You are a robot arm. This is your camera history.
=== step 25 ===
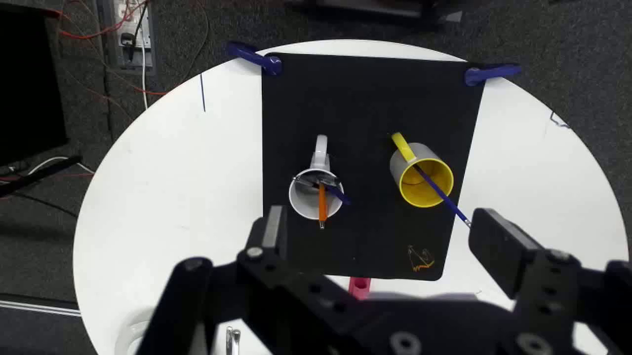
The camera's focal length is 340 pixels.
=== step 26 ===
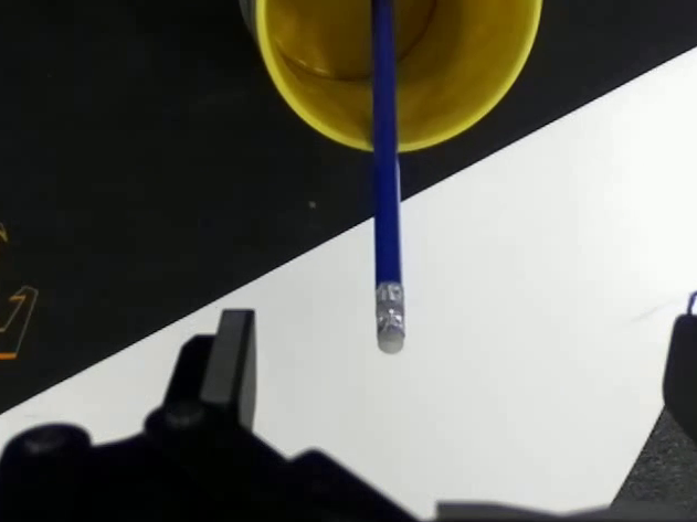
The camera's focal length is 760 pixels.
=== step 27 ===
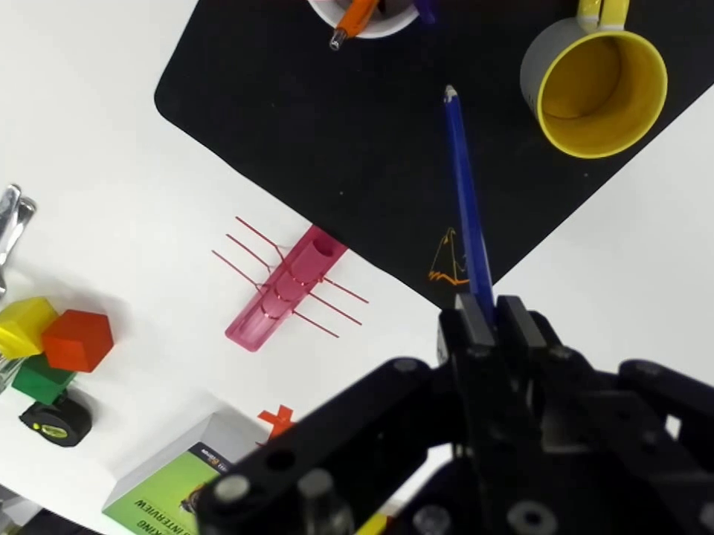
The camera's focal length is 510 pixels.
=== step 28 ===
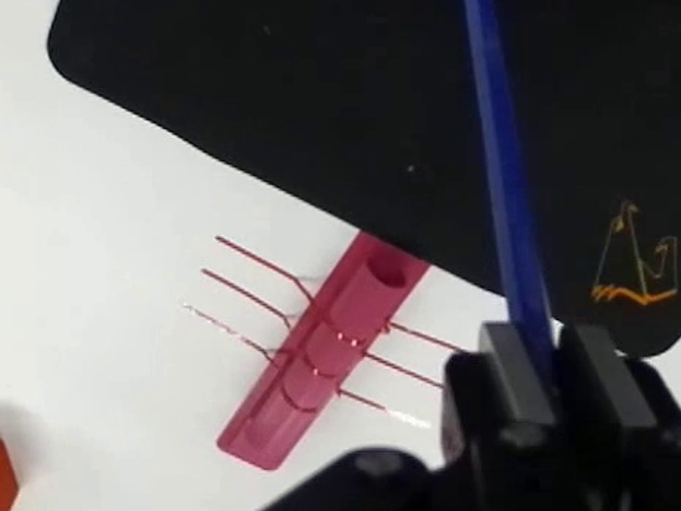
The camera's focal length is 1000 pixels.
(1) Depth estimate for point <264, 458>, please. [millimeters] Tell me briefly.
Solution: Somewhere near 628 millimeters.
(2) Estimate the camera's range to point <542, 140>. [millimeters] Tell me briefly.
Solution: 497 millimeters.
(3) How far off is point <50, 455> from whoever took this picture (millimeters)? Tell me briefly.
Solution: Around 657 millimeters.
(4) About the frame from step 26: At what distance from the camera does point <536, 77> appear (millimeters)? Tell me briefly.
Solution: Estimated at 328 millimeters.
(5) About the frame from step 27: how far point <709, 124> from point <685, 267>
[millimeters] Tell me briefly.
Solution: Looks like 142 millimeters.
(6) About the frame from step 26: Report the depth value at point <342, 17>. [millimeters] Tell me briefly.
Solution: Somewhere near 294 millimeters.
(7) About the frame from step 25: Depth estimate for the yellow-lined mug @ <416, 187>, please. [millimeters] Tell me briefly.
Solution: Approximately 604 millimeters.
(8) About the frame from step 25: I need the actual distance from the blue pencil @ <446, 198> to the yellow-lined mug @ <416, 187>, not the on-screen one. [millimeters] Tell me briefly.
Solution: Around 86 millimeters.
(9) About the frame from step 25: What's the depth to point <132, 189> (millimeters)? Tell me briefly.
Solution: That's 659 millimeters.
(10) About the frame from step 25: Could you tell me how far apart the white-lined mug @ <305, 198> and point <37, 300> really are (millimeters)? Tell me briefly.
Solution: That's roughly 1965 millimeters.
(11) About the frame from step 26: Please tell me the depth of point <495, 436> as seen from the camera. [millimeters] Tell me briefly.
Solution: 410 millimeters, roughly.
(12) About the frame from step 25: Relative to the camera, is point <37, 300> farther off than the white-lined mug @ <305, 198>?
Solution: yep
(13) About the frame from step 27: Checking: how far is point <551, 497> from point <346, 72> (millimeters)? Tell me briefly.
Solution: 415 millimeters
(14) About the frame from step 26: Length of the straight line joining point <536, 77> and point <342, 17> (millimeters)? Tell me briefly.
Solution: approx 91 millimeters
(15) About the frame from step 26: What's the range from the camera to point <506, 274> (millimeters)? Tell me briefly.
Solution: 368 millimeters, roughly.
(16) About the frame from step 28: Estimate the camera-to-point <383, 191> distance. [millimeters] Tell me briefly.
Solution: About 521 millimeters from the camera.
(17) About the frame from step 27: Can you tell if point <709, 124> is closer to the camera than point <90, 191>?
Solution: yep
